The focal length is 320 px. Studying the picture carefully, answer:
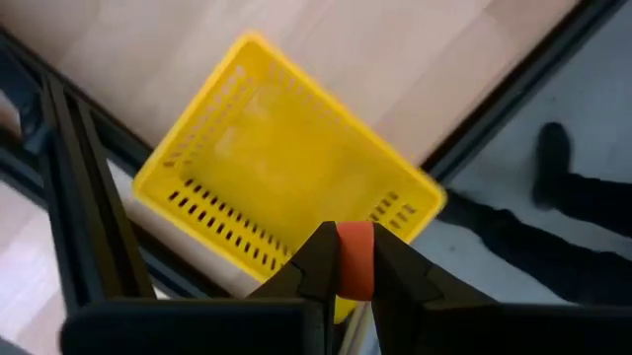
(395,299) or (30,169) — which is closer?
(395,299)

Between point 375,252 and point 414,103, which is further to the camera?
point 414,103

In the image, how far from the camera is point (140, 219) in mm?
241

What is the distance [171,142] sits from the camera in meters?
0.174

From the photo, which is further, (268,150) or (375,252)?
(268,150)

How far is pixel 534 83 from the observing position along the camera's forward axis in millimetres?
246

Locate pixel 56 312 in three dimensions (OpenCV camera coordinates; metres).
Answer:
(-0.205, 0.103, 0.247)

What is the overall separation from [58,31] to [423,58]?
0.250 meters

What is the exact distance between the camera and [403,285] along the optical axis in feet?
0.212

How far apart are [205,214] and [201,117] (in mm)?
66

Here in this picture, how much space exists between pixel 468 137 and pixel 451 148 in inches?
0.61

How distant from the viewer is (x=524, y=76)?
245mm

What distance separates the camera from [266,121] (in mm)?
233

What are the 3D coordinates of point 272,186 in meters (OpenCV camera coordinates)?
(-0.036, 0.005, 0.244)

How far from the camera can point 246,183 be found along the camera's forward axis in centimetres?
24.1

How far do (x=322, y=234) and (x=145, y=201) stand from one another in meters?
0.134

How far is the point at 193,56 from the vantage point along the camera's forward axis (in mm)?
220

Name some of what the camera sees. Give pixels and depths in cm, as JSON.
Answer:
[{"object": "orange stick", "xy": [356, 246], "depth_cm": 9.0}, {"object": "yellow bin", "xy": [281, 173], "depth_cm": 24.3}]
